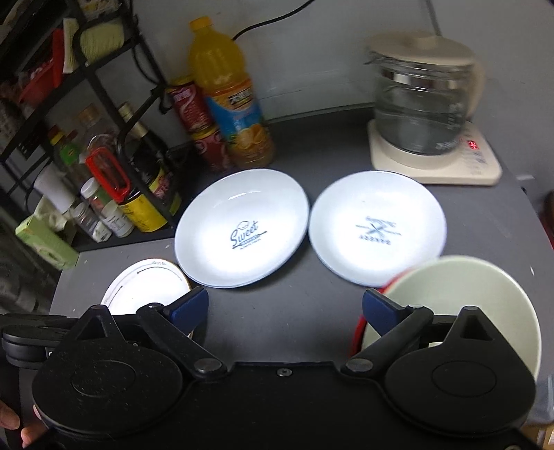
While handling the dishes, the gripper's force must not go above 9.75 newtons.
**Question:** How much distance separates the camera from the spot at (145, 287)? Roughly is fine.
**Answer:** Somewhere near 0.37 metres.

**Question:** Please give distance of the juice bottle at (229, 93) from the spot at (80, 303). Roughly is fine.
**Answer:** About 0.51 metres apart.

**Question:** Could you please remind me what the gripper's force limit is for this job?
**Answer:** The gripper's force limit is 9.75 newtons.

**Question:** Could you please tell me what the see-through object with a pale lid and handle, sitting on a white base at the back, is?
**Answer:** It is a glass electric kettle.

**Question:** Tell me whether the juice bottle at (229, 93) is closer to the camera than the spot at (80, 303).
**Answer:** Yes

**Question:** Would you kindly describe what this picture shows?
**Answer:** Two dark gripper arms reach over a grey counter holding white plates, bowls, a bottle of orange drink, a glass kettle and a black rack of bottles.

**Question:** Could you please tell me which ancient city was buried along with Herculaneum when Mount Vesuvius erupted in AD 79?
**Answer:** The city was Pompeii.

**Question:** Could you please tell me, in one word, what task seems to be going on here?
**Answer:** Tidying

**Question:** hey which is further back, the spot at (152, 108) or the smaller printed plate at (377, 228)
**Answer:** The spot at (152, 108), it's more distant.

